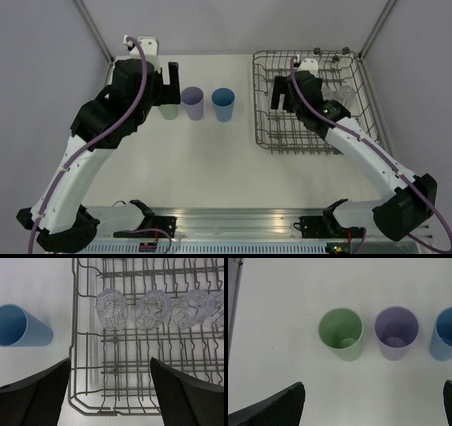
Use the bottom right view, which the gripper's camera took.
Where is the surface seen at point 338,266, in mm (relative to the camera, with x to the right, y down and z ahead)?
(-2, -203, 654)

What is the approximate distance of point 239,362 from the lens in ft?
1.990

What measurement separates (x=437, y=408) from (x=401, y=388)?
0.297 ft

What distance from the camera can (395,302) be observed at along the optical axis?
0.589 metres

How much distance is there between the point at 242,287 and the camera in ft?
2.242

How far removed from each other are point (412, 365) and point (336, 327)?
194 mm

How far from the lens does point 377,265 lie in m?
0.635

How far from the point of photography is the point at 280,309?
0.637 m

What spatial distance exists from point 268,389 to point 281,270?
1.071ft

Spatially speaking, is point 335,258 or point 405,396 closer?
point 405,396

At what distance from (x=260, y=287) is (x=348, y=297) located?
0.243 m

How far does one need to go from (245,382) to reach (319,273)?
33.6 cm

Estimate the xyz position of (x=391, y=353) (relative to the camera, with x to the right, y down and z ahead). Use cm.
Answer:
(10.4, 2.4, 46.5)

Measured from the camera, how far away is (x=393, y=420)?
0.491 metres

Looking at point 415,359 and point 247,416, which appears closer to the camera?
point 247,416

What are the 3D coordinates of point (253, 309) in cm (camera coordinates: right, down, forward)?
(-22.2, -8.2, 65.2)

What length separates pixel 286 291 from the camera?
0.655 metres

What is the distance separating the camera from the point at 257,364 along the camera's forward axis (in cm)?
59.6

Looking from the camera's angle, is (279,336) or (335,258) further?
(335,258)

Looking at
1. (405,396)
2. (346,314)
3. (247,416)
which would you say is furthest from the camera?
(405,396)

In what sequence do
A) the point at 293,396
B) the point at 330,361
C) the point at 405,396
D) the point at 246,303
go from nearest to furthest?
the point at 293,396 → the point at 405,396 → the point at 330,361 → the point at 246,303

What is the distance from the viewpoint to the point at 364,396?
521mm

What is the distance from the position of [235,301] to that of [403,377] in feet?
1.644
